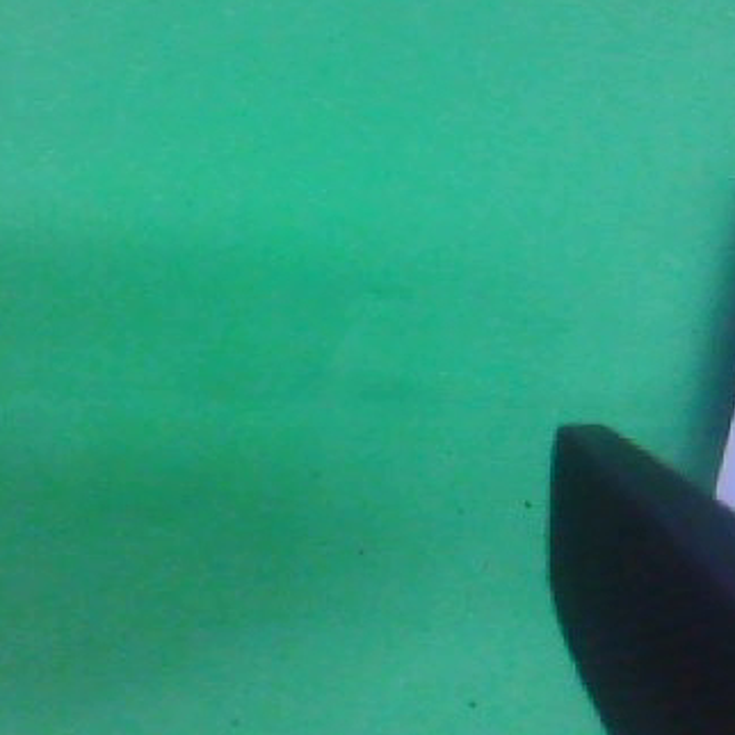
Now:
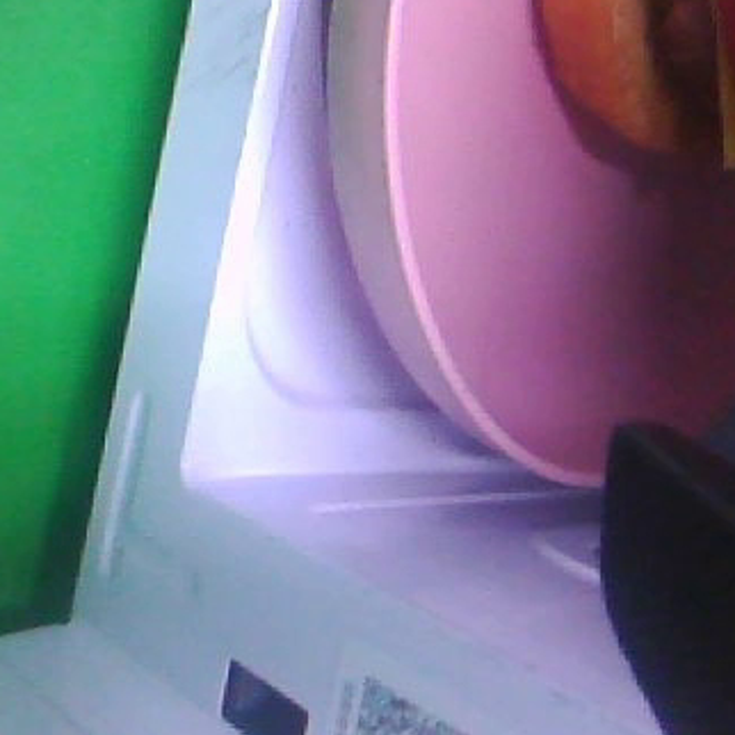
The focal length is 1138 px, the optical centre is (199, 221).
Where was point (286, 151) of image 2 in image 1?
out of view
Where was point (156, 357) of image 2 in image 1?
out of view
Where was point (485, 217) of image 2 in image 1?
out of view
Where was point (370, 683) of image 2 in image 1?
out of view
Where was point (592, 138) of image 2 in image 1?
out of view
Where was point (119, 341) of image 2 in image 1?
out of view
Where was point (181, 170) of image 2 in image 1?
out of view
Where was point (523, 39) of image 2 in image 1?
out of view
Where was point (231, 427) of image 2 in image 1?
out of view
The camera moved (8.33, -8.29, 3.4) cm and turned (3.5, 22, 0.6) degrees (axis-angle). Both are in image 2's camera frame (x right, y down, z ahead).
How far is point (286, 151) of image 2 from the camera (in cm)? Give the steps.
Same point in image 1: out of view, so can't triangulate
Depth: about 25.0 cm
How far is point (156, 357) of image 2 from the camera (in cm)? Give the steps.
Same point in image 1: out of view, so can't triangulate
Depth: about 25.0 cm
